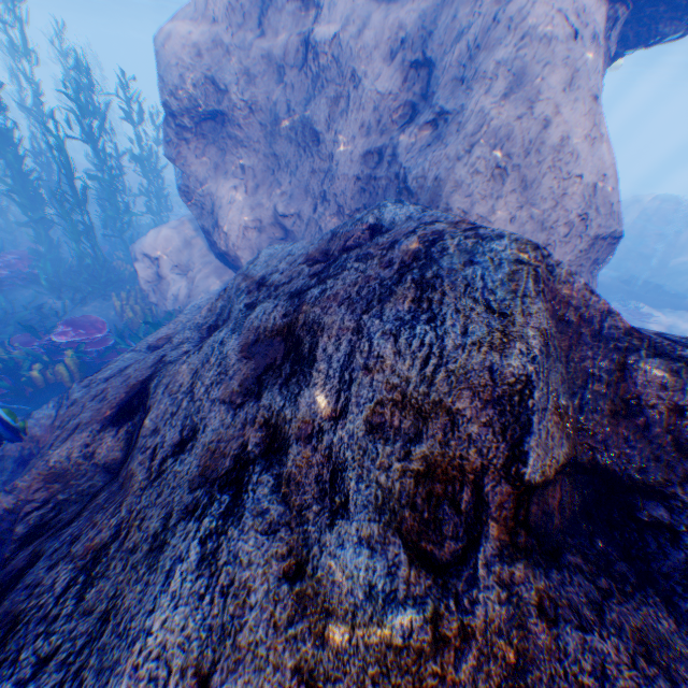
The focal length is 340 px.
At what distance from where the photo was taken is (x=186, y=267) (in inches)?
365

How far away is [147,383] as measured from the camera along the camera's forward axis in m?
3.53

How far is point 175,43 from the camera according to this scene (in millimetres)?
7211

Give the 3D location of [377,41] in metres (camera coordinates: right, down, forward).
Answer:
(0.64, -5.71, 6.50)

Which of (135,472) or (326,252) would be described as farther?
(326,252)

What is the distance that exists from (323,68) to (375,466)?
7.85 metres

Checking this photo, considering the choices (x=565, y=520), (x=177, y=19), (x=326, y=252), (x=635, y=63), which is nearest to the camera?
(x=565, y=520)

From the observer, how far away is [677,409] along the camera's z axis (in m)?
2.20

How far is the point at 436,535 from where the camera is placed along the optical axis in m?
1.77

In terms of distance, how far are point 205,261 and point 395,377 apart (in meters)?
8.17

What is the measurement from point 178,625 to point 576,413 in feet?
8.40

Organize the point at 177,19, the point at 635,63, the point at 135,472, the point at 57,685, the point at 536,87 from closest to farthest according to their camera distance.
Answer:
the point at 57,685
the point at 135,472
the point at 536,87
the point at 177,19
the point at 635,63

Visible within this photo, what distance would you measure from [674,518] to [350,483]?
1874mm

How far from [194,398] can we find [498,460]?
223 centimetres

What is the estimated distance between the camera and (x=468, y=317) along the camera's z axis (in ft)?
7.23

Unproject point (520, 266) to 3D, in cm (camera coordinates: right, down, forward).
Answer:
(124, -55, 242)

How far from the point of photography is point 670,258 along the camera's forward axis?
18109mm

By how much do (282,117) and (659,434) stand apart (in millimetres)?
8342

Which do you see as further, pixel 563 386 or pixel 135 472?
pixel 135 472

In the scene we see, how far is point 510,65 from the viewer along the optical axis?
206 inches

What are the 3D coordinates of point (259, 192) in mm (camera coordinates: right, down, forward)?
(-2003, -3585, 8164)

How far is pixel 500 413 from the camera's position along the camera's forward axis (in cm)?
193

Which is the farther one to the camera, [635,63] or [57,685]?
[635,63]
